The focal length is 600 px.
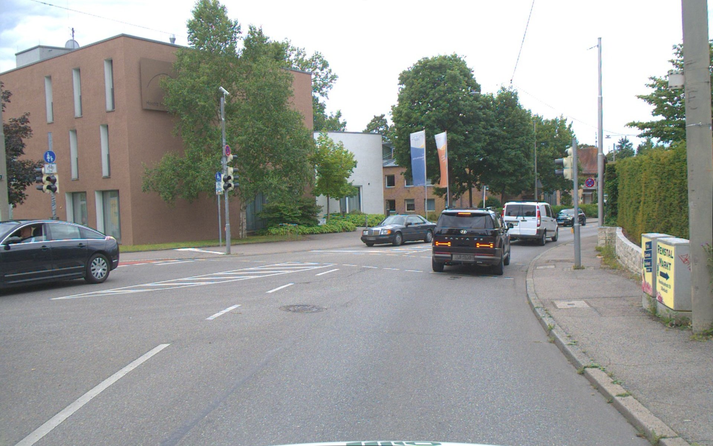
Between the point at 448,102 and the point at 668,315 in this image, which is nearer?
the point at 668,315

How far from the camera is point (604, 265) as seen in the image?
16.3 m

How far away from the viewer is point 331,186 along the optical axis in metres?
39.0

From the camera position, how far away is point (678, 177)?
12.3 metres

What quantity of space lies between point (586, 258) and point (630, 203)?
2280mm

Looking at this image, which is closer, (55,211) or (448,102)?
(55,211)

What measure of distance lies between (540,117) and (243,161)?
46599 mm

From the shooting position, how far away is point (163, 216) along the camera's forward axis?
31348 millimetres

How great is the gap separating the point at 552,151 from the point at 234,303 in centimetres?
5766

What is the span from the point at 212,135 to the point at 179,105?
2042mm

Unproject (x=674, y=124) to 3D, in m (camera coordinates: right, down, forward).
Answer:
(10.38, -3.00, 19.92)

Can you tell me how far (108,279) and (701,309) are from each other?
12.3m

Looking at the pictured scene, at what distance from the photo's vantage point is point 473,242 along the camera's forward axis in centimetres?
1517

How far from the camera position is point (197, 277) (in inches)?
593

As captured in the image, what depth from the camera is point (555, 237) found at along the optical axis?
29.9 meters

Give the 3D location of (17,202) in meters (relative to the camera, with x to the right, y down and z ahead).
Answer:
(-15.95, -0.73, 27.71)

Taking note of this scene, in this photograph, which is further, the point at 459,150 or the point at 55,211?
the point at 459,150

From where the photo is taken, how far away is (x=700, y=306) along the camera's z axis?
7219 millimetres

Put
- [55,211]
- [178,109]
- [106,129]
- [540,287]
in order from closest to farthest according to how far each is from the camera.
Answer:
[540,287], [178,109], [106,129], [55,211]

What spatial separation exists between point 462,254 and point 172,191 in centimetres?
1768

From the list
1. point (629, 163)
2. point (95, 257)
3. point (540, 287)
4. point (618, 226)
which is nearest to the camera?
point (540, 287)

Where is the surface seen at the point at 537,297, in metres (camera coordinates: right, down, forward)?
(3.30, 1.40, 11.27)

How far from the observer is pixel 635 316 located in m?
8.65
